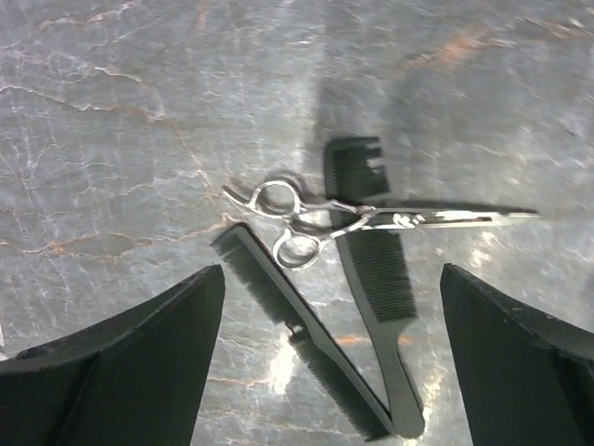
- Give the distance from the end effector fingertips to the long narrow black comb located at (x=242, y=251). [inches] Return JSON.
- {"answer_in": 4}
- Does the plain scissors located at (x=408, y=217) appear on the left or right relative to the tool tip? Return JSON.
- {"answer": "right"}
